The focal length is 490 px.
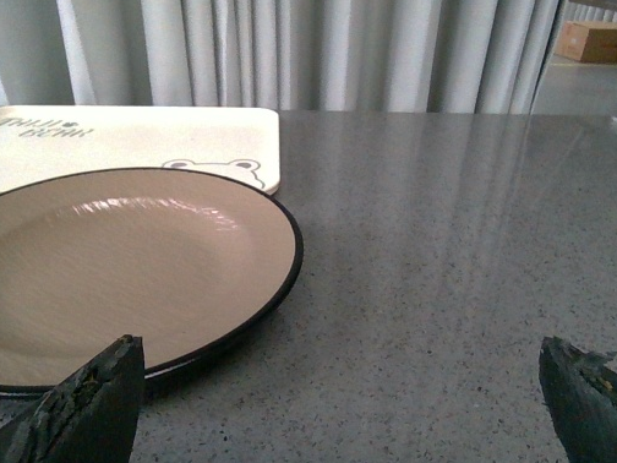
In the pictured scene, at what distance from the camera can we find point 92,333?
10.71 inches

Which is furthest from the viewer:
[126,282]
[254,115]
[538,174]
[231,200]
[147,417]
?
[254,115]

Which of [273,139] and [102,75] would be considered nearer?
[273,139]

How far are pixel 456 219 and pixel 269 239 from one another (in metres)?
0.20

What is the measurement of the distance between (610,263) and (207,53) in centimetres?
54.4

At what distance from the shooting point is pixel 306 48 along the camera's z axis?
70.1 centimetres

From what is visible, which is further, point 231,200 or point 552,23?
point 552,23

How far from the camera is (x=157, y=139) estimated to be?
57.9 cm

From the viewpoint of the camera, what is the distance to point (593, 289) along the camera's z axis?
1.141ft

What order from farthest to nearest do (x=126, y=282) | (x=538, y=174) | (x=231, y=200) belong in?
(x=538, y=174) > (x=231, y=200) > (x=126, y=282)

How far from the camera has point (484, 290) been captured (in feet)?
1.12

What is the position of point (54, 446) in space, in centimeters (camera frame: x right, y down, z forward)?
(-3.7, 3.1, 6.9)

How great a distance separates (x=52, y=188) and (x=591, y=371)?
13.95 inches

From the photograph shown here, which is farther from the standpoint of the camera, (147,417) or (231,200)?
(231,200)

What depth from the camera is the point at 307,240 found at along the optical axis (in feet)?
1.29

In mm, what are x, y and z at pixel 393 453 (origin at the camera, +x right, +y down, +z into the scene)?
(39, 102, 223)

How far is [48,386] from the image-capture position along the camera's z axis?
190 millimetres

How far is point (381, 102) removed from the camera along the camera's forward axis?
765 millimetres

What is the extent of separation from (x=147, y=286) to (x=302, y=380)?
0.12 meters

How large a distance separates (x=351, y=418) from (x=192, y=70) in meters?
0.58

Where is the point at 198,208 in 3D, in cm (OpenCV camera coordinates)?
(-8.1, -1.7, 35.8)

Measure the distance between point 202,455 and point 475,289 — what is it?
215mm

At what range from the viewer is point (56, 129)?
59.9 centimetres
